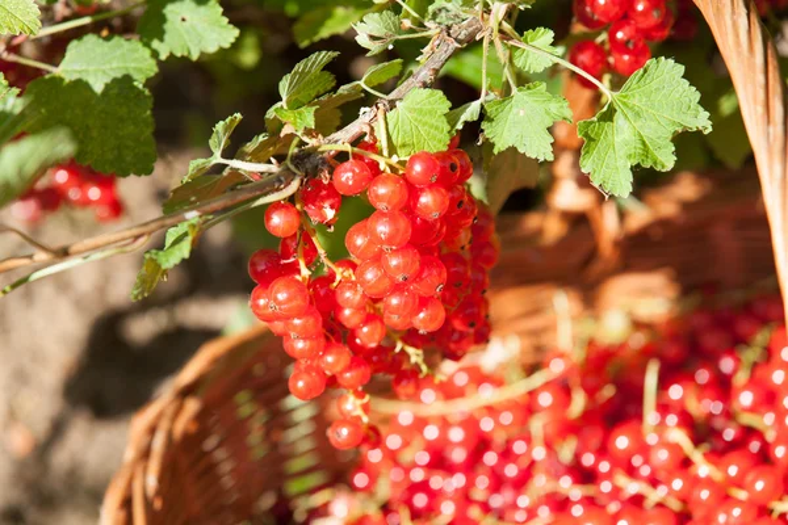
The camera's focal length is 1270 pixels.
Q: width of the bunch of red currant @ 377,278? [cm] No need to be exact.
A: 5 cm
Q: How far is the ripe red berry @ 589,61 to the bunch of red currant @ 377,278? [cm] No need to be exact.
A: 8 cm
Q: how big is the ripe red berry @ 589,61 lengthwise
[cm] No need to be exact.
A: 1 cm
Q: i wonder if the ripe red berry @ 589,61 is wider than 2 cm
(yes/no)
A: no
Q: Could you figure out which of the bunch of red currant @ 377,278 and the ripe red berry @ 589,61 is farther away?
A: the ripe red berry
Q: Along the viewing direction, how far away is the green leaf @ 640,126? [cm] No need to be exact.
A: 26 cm
